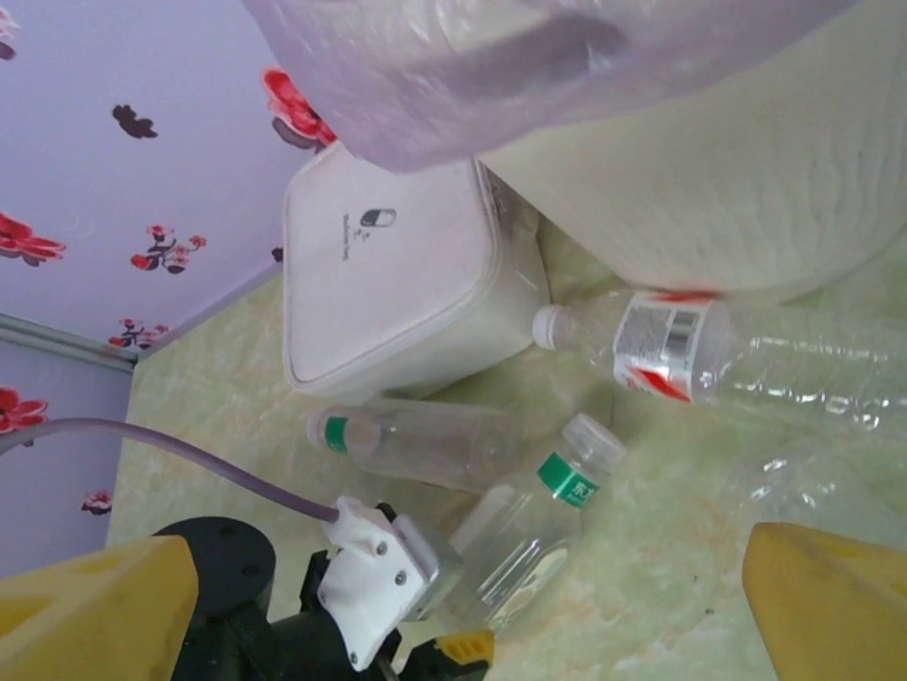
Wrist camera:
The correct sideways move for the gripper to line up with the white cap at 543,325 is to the right.
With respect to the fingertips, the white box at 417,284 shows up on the left side of the frame.
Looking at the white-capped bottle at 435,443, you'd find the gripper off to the right in this shot.
